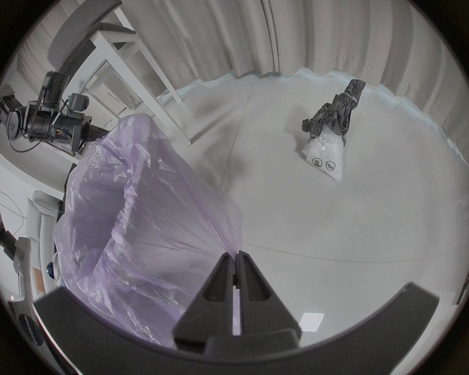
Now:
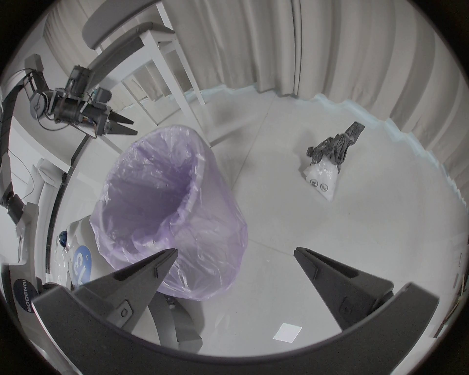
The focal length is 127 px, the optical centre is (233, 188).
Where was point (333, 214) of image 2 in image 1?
[346, 197]
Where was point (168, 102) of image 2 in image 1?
[146, 108]
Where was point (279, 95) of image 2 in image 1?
[260, 76]
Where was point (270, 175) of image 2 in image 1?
[263, 162]
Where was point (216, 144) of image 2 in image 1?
[198, 139]
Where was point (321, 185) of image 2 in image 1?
[327, 164]
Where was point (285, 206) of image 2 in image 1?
[287, 196]
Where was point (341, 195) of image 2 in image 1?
[350, 172]
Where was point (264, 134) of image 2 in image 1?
[249, 118]
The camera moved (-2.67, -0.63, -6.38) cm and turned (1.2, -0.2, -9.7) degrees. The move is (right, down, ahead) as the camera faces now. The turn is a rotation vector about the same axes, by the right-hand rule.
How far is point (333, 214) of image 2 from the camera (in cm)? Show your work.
Match in image 1: (346, 197)
Lens distortion: too large to triangulate
Depth by eye ≈ 28.9 cm
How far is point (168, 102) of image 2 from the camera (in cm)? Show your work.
Match in image 1: (146, 108)
Lens distortion: too large to triangulate
Depth by eye ≈ 80.9 cm
